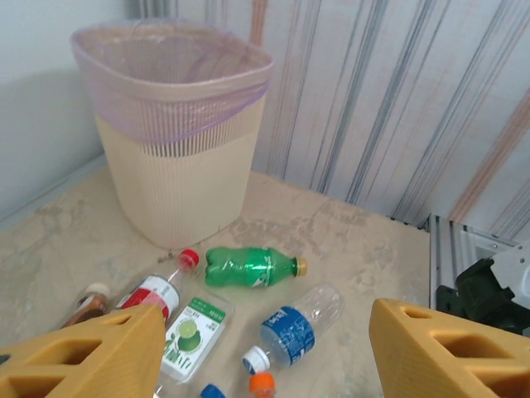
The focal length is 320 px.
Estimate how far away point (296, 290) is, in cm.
52.6
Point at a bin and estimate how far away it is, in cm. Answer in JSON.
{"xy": [178, 178], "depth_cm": 45.6}
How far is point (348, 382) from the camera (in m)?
0.424
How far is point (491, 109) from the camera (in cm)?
57.8
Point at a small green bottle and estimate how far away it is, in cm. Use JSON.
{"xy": [248, 268], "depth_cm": 48.6}
